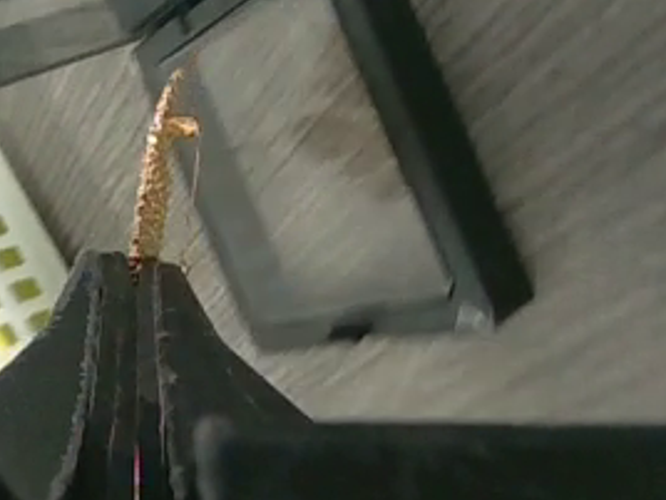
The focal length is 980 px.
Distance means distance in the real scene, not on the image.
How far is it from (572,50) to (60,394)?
0.084 metres

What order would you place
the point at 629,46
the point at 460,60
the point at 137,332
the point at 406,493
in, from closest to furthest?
1. the point at 406,493
2. the point at 137,332
3. the point at 629,46
4. the point at 460,60

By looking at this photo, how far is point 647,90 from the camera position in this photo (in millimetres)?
130

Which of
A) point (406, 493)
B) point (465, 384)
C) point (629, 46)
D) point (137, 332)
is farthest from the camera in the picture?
point (465, 384)

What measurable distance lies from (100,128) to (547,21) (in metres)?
0.137

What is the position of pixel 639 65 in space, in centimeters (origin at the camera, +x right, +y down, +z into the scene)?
(3.8, -2.3, 12.9)

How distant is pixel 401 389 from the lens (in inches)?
7.47

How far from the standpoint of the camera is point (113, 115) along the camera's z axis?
0.234m

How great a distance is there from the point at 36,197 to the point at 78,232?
23mm

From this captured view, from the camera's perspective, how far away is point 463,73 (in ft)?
0.493

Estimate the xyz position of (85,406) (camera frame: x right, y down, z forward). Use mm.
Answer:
(-22, 14, 85)

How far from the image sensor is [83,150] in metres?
0.253

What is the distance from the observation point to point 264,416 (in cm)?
8.6

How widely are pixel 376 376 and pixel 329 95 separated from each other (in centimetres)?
5.7

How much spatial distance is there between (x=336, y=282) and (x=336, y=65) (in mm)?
42

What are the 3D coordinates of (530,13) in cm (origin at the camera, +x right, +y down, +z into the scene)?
(2.7, -3.2, 13.7)

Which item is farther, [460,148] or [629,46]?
[460,148]

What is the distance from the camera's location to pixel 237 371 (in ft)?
0.319

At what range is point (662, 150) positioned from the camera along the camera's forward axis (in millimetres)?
132

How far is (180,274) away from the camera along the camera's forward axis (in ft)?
0.429

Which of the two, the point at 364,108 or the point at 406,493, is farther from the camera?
the point at 364,108

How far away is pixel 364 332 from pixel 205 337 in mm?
77

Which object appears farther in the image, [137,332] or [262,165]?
[262,165]
